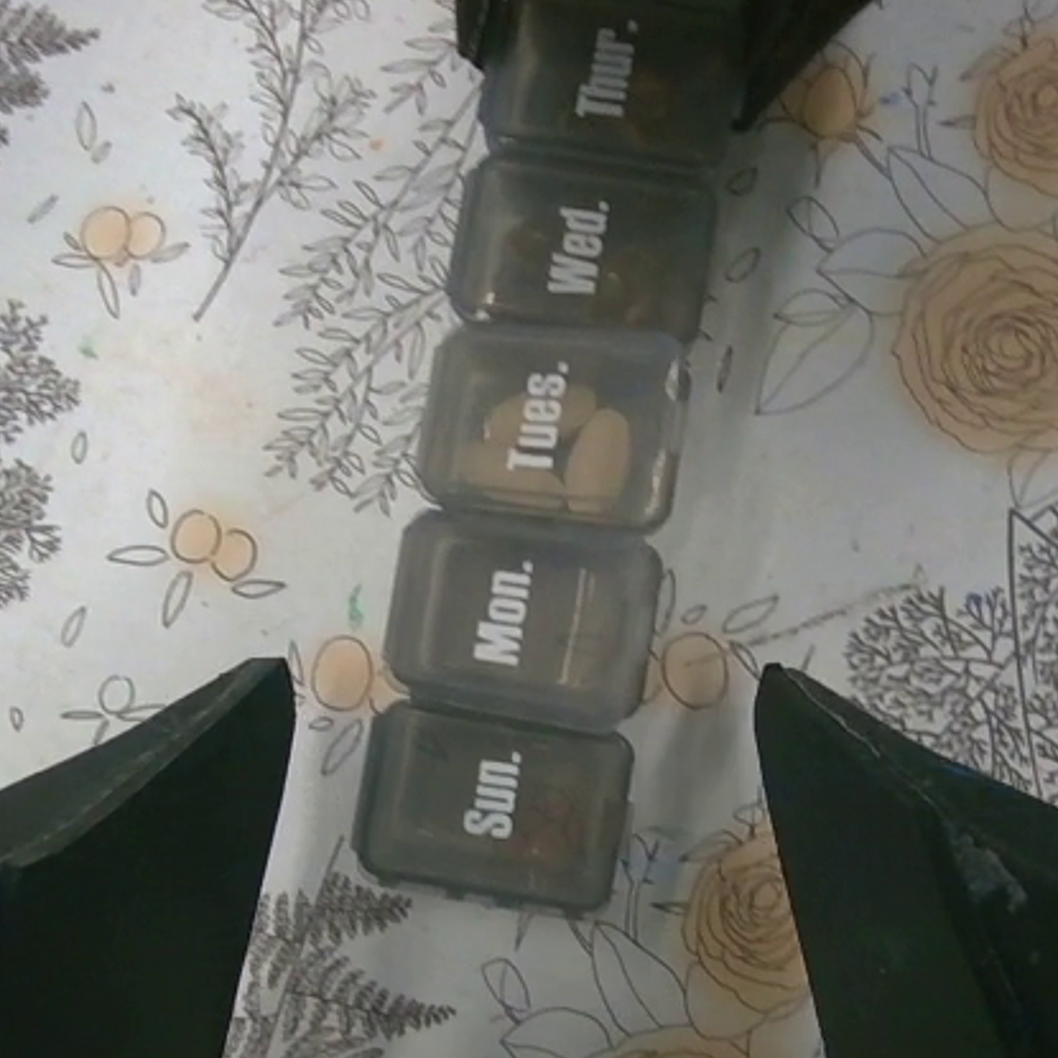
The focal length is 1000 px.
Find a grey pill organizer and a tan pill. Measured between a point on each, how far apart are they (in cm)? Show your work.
Grey pill organizer: pixel (549, 442), depth ≈ 15.1 cm
Tan pill: pixel (600, 455), depth ≈ 15.0 cm
Difference across the image ≈ 0.8 cm
Depth difference = 15.1 − 15.0 = 0.1 cm
Total distance = √(difference across the image² + depth difference²) = √(0.8² + 0.1²) = 0.8 cm
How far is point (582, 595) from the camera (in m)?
0.150
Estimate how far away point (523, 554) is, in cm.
15.1
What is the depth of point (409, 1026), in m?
0.168
